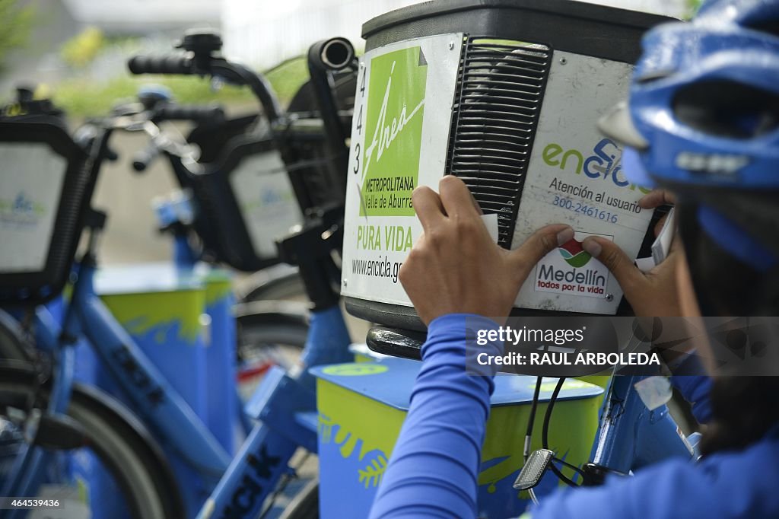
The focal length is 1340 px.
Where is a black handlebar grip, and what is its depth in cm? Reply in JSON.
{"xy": [190, 113], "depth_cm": 214.3}
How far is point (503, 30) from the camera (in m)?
1.017
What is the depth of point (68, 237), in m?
1.774
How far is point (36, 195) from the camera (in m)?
1.746
